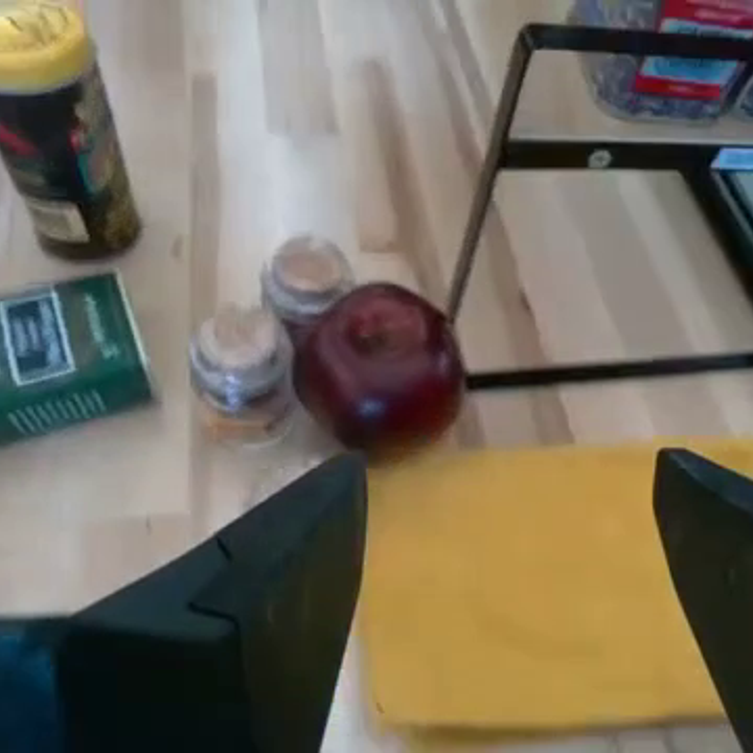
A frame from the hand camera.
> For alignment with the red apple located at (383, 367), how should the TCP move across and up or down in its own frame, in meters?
The sideways and vertical offset from the gripper's axis to the red apple located at (383, 367) is 0.035 m left and 0.029 m down.
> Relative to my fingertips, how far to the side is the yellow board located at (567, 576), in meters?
Something like 0.038 m right.
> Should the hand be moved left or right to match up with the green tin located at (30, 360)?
Left.
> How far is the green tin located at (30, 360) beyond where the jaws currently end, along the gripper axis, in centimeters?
15.3 cm along the approach axis.
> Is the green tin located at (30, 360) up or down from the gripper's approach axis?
To aim directly at the green tin located at (30, 360), the end effector must shift, in its own frame, down.
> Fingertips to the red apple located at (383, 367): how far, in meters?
The fingertips are 0.144 m from the red apple located at (383, 367).
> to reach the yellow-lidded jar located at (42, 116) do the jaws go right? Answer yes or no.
no
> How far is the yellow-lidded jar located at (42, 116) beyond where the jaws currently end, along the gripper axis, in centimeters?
That'd be 18.8 cm.
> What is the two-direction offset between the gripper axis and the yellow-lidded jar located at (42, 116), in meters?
The alignment correction needed for the yellow-lidded jar located at (42, 116) in the gripper's frame is 0.172 m left and 0.057 m up.
